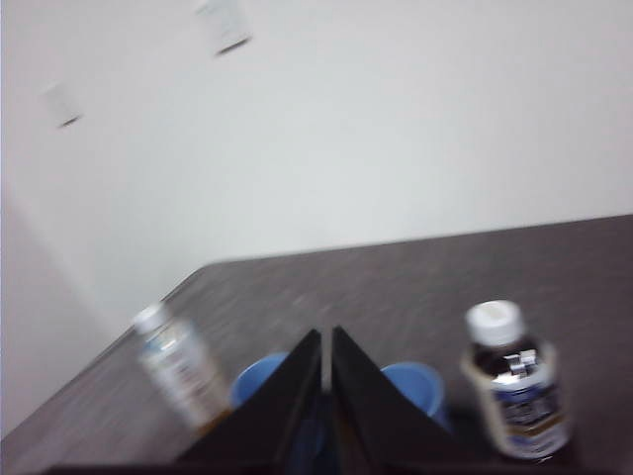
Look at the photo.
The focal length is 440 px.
**Question:** Is the dark bottle at (512, 386) farther from the camera than pixel (132, 346)?
**Answer:** No

**Question:** Please report how much more distance separates the camera from pixel (206, 161) than from pixel (530, 295). (in metres)
**Answer:** 0.393 m

**Question:** Pixel (248, 239) and pixel (472, 87): which one is nearer to the camera?
**Answer:** Pixel (472, 87)

**Question:** What distance is pixel (303, 135) from the camera at? (in metres)
**Answer:** 0.888 m

**Question:** So is pixel (453, 193) further from the camera than 1 m, would you say?
**Answer:** No

**Question:** How far would I have to move to get from the dark bottle at (512, 386) to pixel (472, 87) in a straight line? (in metres)
**Answer:** 0.552 m

